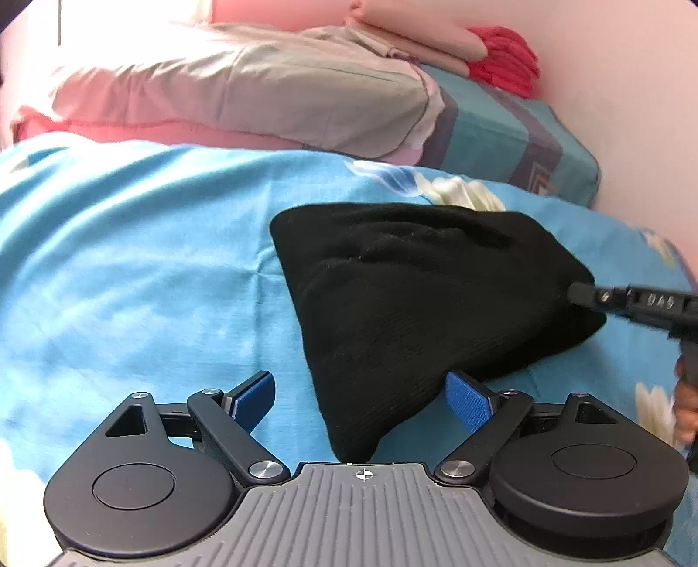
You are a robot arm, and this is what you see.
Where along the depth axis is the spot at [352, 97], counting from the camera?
Looks like 63.0 centimeters.
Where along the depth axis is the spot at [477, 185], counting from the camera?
Looks like 38.2 centimeters.
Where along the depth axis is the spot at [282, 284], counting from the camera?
Looks like 23.6 centimeters.
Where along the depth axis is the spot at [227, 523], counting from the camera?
Looks like 4.5 centimeters.
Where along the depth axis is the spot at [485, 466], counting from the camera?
Looks like 6.3 centimeters.
